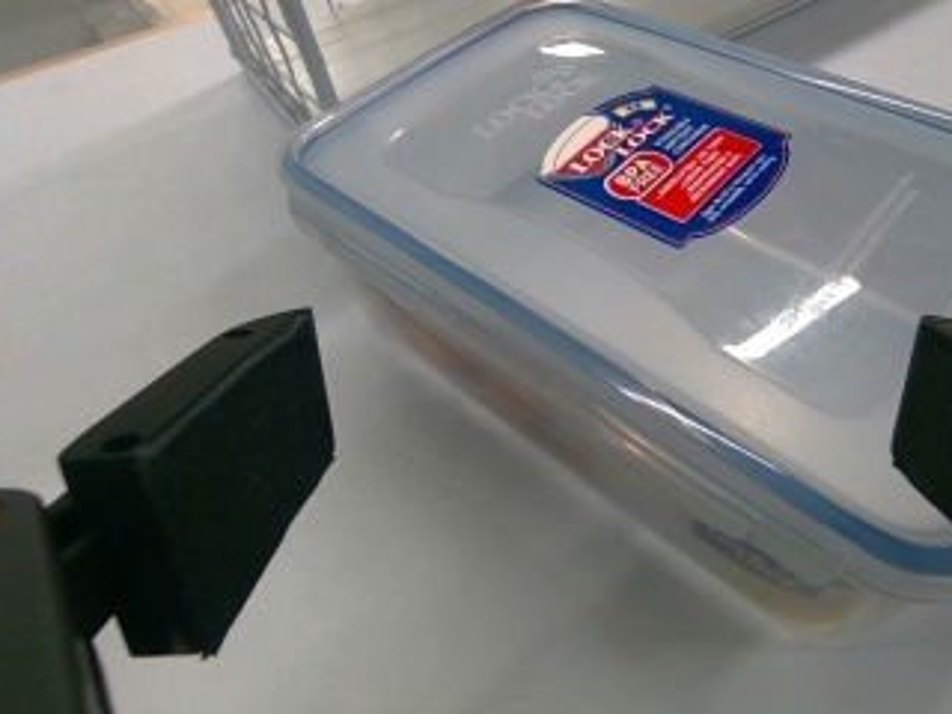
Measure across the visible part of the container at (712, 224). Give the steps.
Actual size ≈ 13.2 cm
Edge pixels: (578, 465), (821, 73)
Size in pixels = √((821 - 578)² + (465 - 73)²) = 461 px
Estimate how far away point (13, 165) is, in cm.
30.1
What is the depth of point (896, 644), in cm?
15.2
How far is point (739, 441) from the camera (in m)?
0.119
